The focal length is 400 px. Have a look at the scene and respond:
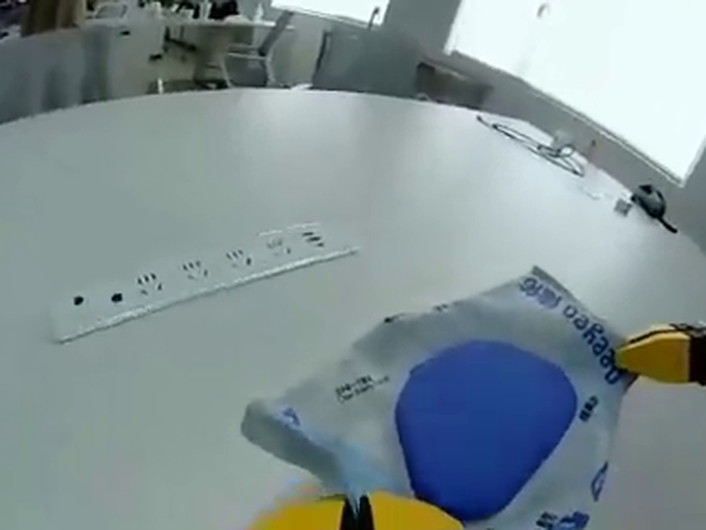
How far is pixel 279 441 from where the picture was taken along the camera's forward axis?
12.1cm

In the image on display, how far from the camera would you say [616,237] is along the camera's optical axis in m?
0.761

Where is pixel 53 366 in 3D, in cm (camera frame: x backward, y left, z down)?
(-21.1, 20.6, 6.1)

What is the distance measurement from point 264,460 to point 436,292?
0.240 meters

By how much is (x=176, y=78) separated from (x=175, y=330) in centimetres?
457.7

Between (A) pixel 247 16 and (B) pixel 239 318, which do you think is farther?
(A) pixel 247 16

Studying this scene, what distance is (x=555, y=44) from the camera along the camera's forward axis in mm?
1916

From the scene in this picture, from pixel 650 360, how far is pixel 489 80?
256.2cm

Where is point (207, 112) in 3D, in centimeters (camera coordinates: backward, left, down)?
(-65.9, 26.2, -28.4)

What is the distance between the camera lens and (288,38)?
306.2cm

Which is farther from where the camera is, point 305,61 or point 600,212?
point 305,61

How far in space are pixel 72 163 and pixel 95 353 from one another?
0.337m

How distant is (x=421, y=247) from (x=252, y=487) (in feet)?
1.065

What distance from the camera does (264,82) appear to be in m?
2.480

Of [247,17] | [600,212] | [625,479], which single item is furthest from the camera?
[247,17]

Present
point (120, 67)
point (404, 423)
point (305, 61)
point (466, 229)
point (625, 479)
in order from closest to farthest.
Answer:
point (404, 423) < point (625, 479) < point (466, 229) < point (120, 67) < point (305, 61)

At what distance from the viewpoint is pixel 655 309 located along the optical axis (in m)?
0.542

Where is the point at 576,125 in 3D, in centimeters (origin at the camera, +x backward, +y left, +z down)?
(-195.7, -127.0, -84.7)

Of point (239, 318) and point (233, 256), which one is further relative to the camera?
point (233, 256)

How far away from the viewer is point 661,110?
155.8cm

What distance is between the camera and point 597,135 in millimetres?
1877

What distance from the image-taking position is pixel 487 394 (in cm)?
15.1

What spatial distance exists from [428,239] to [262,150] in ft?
0.905
